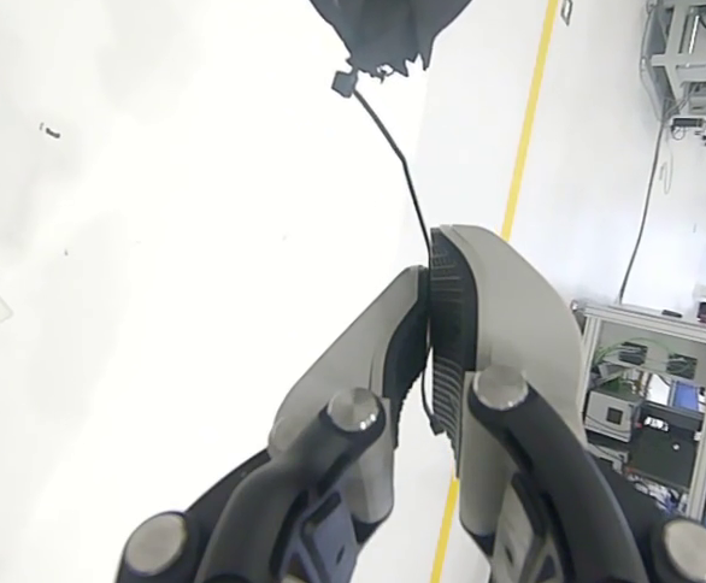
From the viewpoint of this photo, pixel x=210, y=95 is 1.4 feet away.
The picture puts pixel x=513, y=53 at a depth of 6.9 feet.
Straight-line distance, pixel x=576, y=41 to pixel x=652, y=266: 8.0 feet.
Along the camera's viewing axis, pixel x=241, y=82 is 1.5 feet out.
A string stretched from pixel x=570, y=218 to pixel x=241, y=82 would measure 9.0 feet.
